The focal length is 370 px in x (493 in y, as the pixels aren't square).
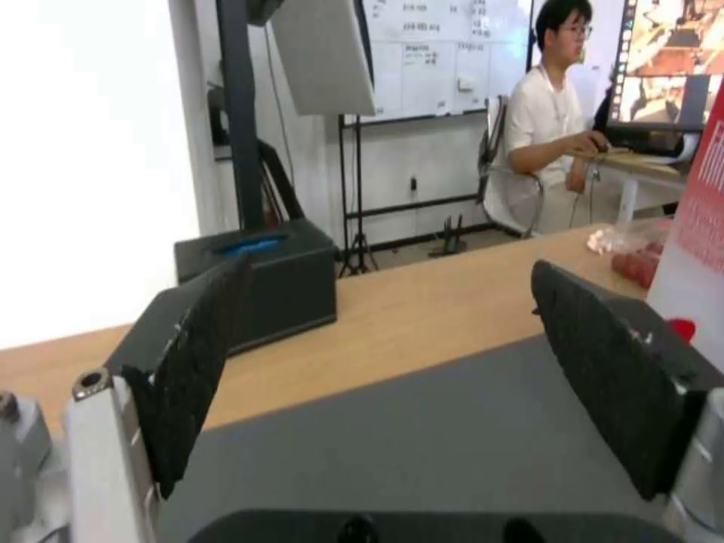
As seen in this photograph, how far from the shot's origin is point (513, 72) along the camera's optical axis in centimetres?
308.8

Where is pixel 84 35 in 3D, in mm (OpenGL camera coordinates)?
(-348, 222, -454)

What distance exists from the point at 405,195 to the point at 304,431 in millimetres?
2960

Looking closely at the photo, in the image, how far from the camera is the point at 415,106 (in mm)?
2873

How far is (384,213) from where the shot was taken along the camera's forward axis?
3.002 metres

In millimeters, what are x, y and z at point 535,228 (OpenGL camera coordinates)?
(914, 167, -1919)

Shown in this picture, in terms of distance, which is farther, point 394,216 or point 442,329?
point 394,216

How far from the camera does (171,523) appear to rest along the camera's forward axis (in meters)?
0.287

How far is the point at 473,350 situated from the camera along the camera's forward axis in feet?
1.498

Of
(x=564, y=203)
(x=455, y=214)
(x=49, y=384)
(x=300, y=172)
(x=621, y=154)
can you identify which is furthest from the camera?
(x=455, y=214)

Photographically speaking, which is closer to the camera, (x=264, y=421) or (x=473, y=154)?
(x=264, y=421)

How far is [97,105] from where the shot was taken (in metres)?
0.477

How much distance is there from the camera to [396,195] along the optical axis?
10.454 feet

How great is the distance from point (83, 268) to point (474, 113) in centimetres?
310.2

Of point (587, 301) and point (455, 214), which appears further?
point (455, 214)

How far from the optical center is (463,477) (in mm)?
301

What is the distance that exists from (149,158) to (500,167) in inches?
75.19

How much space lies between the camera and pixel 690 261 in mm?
327

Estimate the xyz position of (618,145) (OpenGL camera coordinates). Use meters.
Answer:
(1.108, 0.409, -1.572)

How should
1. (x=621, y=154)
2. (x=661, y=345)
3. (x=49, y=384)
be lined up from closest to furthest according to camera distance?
(x=661, y=345), (x=49, y=384), (x=621, y=154)

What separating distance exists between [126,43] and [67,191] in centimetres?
17.0

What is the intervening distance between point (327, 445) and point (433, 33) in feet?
9.520
